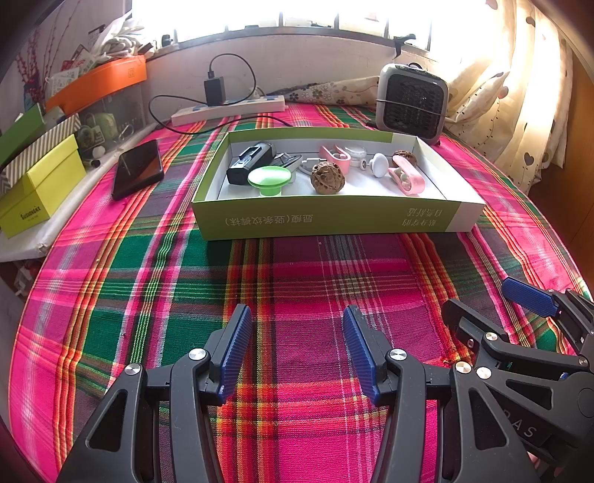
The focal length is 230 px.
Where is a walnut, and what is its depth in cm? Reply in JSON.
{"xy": [326, 177], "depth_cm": 18.4}
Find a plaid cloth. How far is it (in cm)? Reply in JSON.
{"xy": [130, 284], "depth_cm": 13.8}
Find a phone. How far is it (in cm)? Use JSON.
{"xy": [139, 168], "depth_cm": 24.2}
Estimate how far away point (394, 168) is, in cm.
22.4
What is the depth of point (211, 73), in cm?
36.2
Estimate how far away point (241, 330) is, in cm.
9.7
